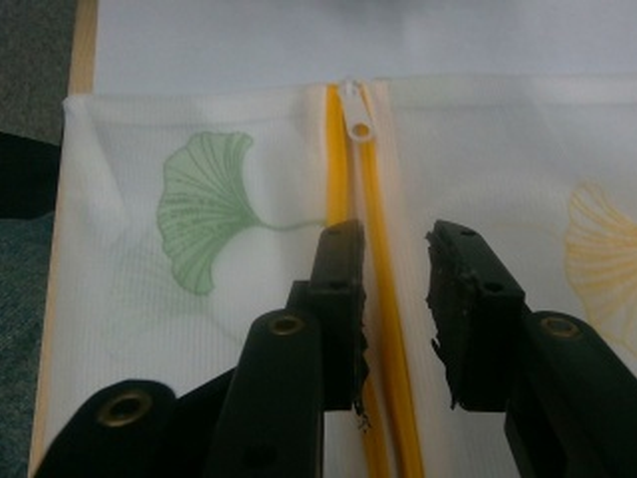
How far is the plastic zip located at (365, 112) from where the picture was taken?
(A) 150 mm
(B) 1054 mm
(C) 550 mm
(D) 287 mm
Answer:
(A) 150 mm
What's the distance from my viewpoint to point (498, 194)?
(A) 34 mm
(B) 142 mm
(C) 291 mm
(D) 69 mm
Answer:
(B) 142 mm
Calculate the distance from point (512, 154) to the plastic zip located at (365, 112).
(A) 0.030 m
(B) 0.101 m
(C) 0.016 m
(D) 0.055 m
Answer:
(D) 0.055 m
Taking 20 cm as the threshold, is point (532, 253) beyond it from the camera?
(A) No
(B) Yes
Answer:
(A) No
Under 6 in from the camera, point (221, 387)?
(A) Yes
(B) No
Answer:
(A) Yes
